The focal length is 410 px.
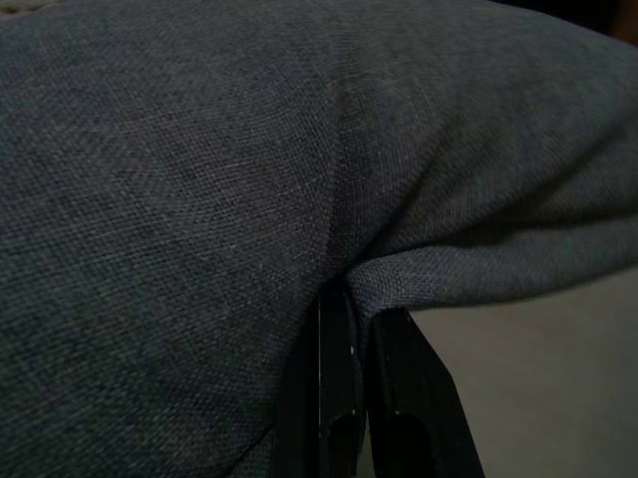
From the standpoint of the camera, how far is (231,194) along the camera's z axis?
0.223 feet

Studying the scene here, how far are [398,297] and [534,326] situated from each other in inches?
2.28

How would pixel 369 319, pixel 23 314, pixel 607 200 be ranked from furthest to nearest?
1. pixel 607 200
2. pixel 369 319
3. pixel 23 314

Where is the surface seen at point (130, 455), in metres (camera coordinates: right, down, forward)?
(-0.028, 0.032, 0.059)

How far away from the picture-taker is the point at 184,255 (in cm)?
6.3

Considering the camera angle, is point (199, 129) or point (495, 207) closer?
point (199, 129)

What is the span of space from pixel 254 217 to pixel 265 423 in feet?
0.127

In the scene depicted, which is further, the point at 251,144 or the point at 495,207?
the point at 495,207

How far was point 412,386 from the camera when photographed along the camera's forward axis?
0.227 ft

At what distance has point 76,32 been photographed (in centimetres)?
7.1

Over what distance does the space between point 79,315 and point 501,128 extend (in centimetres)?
10.0

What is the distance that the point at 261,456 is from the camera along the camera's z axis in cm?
7.3

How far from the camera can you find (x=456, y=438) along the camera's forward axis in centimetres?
6.2

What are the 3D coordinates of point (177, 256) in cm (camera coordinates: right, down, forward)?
(-2.2, 0.4, 6.3)

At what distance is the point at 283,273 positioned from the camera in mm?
72

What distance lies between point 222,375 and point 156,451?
0.046ft

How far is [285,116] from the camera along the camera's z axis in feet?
0.244

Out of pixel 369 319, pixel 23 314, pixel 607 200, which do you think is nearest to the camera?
pixel 23 314

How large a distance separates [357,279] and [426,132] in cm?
3.6

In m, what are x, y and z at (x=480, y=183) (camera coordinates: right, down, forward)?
(0.040, -0.012, 0.101)

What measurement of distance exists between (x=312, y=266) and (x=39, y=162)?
0.047 meters

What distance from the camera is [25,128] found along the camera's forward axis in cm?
6.1

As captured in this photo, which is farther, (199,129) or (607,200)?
(607,200)
